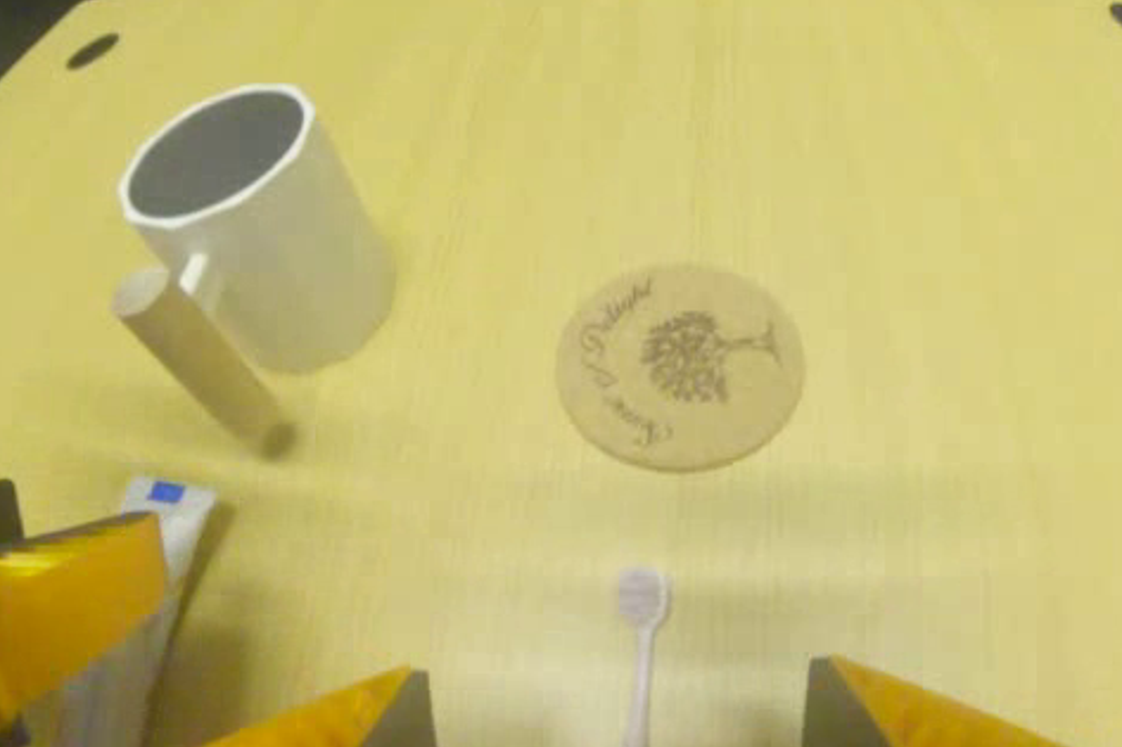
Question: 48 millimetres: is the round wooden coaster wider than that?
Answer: Yes

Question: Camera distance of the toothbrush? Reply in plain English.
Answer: Somewhere near 223 millimetres.

